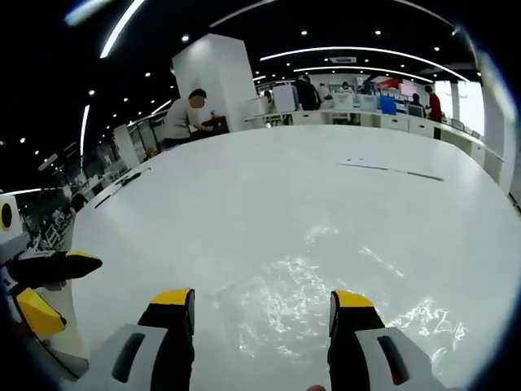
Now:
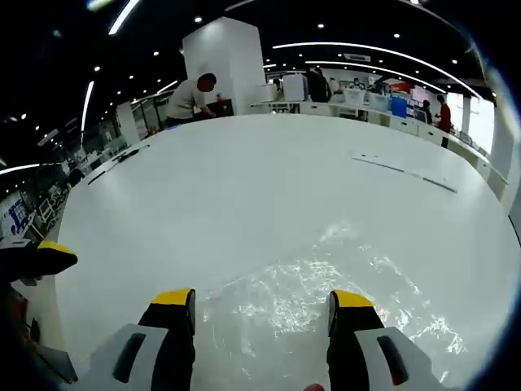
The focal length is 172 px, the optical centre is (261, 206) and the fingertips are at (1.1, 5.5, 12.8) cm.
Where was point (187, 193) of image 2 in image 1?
[191, 210]
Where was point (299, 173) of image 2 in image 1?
[291, 183]
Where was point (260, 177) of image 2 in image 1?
[255, 190]
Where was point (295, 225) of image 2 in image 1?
[289, 232]
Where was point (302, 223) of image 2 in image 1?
[295, 230]
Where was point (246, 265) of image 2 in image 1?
[243, 271]
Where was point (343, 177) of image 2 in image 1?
[333, 182]
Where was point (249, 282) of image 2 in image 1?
[246, 285]
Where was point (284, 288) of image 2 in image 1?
[281, 290]
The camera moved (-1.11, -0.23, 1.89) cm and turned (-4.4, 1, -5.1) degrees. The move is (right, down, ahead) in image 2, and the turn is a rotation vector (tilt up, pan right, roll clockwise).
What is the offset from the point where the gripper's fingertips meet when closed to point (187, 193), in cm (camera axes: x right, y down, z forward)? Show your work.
Same point in image 1: (191, 210)
Lens distortion: small
Without the rotation = (191, 210) rotated by (4.4, -1, 5.1) degrees = (188, 190)
Disparity in y = 190 - 193 = -3 px, too small to triangulate
Depth by eye: about 28.1 cm
Right of the camera: about -13.0 cm
Down from the camera: about -2.2 cm
Offset = (right, down, depth) - fingertips = (-13.0, -2.2, 28.1) - (1.1, 5.5, 12.8) = (-14.1, -7.7, 15.3) cm
If I closed now, would that point be between the fingertips? no
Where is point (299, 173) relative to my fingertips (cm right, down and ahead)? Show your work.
Same point in image 1: (291, 183)
Lens distortion: small
Without the rotation = (291, 183) rotated by (4.4, -1, 5.1) degrees = (291, 172)
Disparity in x = 291 - 299 = -8 px, too small to triangulate
Depth by eye: about 29.2 cm
Right of the camera: about 6.8 cm
Down from the camera: about -5.8 cm
Offset = (right, down, depth) - fingertips = (6.8, -5.8, 29.2) - (1.1, 5.5, 12.8) = (5.7, -11.3, 16.4) cm
If I closed now, would that point be between the fingertips? no
